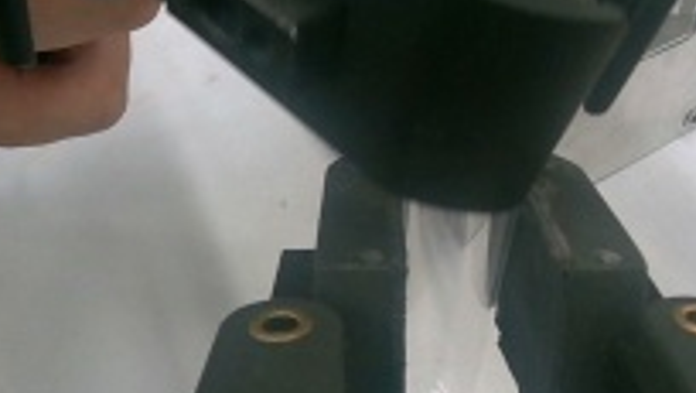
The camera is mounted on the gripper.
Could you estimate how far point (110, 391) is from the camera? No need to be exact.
21cm, roughly.
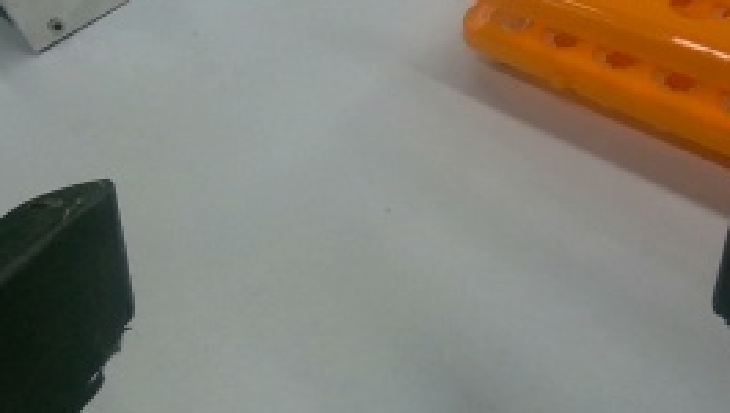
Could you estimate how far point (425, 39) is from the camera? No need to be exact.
27cm, roughly.
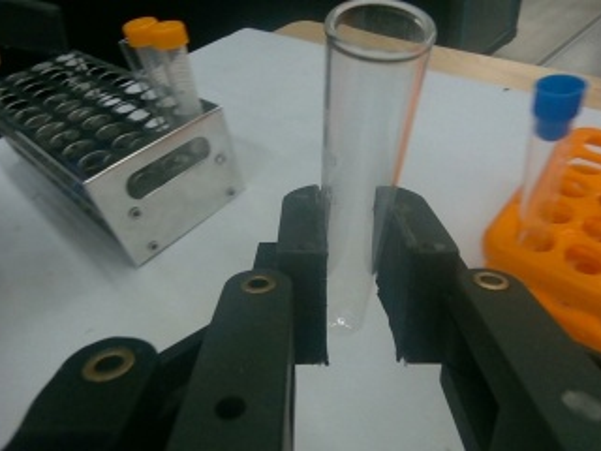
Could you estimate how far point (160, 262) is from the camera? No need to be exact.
29cm, roughly.
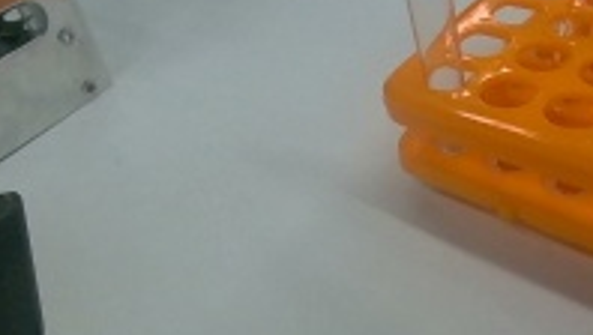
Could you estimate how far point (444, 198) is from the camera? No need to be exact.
25cm, roughly.
